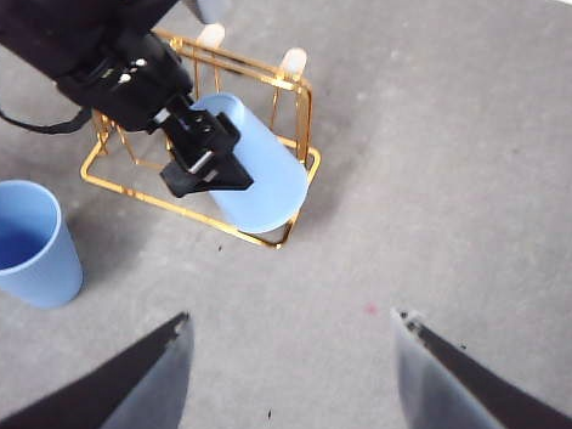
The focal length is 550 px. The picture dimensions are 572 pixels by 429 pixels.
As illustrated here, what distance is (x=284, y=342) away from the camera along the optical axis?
0.49m

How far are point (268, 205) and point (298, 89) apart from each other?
98mm

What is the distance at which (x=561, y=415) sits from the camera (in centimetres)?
8.7

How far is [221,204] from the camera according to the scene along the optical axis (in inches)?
17.87

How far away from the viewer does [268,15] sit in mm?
699

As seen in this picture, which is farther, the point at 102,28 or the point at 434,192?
the point at 434,192

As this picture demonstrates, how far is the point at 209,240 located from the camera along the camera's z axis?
541mm

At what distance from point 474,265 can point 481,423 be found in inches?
18.63

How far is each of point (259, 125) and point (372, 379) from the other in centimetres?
24.1

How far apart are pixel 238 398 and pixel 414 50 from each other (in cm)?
46.1

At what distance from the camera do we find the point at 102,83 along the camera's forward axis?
0.34 metres

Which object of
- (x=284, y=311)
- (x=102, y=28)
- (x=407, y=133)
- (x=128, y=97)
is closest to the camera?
(x=102, y=28)

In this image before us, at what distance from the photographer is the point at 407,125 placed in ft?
2.03

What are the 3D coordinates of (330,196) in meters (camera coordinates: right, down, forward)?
(0.047, -0.019, 0.570)

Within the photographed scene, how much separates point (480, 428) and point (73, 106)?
61.2cm

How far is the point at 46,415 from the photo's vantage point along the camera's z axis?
0.269 ft

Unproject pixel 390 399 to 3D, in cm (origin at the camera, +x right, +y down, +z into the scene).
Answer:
(9.0, 16.0, 47.1)

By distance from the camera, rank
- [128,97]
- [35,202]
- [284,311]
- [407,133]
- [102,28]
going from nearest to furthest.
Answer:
[102,28]
[128,97]
[35,202]
[284,311]
[407,133]

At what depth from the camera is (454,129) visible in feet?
2.02

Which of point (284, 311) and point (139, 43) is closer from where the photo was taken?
point (139, 43)

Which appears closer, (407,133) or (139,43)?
(139,43)

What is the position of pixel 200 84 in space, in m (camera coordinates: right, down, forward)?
(-0.098, -0.150, 0.639)

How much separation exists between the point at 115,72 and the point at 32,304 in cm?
25.7
